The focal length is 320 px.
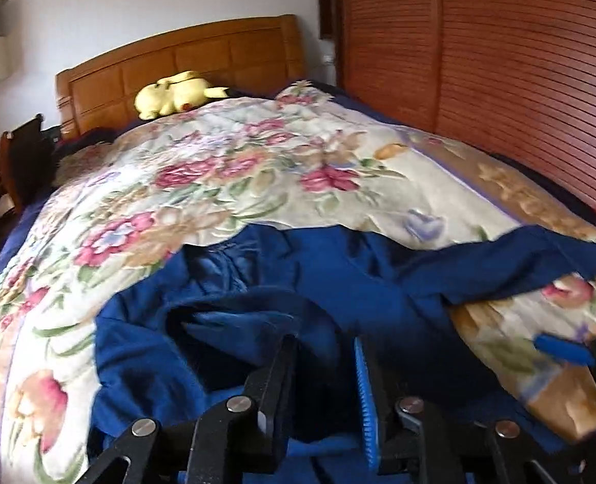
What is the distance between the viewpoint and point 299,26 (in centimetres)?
146.5

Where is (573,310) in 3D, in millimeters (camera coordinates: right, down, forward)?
(378, 86, 307)

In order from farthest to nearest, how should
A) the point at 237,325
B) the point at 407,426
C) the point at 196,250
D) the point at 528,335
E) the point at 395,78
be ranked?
the point at 395,78, the point at 196,250, the point at 528,335, the point at 237,325, the point at 407,426

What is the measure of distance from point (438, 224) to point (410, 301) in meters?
0.22

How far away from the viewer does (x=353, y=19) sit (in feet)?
3.69

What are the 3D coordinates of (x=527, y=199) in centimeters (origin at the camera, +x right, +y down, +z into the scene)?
(43.5, -9.3, 49.0)

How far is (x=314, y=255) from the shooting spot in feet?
1.51

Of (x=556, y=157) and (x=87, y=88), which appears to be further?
(x=87, y=88)

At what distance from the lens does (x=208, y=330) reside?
145 mm

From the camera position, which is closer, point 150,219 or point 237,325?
point 237,325

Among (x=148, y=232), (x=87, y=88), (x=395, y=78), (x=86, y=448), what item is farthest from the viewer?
(x=87, y=88)

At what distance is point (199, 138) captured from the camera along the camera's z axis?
3.613 ft

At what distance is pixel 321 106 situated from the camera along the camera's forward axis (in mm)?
1205

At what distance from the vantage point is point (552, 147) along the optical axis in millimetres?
559

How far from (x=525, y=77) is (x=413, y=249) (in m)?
0.58

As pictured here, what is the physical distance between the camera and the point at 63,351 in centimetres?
35.7

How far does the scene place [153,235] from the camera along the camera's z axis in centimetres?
57.7

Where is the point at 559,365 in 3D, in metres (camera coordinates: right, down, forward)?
(0.302, 0.138, 0.253)

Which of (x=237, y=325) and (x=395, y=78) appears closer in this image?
(x=237, y=325)

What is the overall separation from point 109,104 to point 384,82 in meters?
1.28

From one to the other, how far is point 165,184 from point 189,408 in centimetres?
64.3

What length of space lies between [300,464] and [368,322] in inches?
6.98

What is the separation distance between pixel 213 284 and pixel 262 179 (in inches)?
12.80
